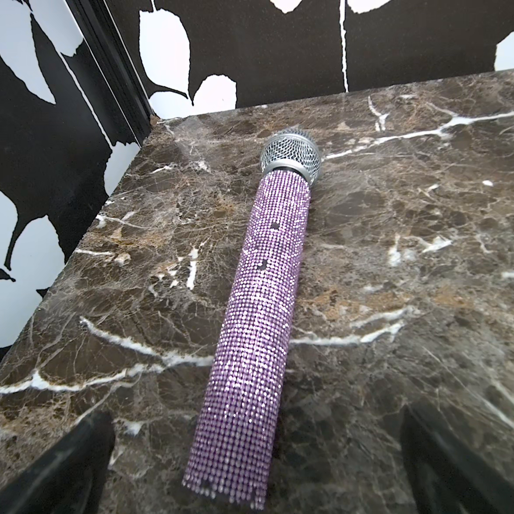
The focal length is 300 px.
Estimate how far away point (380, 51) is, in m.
0.35
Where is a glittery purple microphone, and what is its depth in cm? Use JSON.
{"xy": [228, 468], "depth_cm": 11.7}
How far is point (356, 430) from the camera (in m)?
0.14
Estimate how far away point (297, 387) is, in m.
0.16
